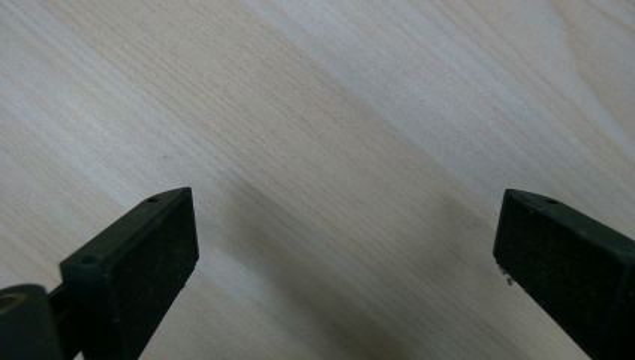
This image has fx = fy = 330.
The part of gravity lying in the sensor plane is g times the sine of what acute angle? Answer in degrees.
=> 3
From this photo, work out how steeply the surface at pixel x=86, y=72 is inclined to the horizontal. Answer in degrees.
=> 0
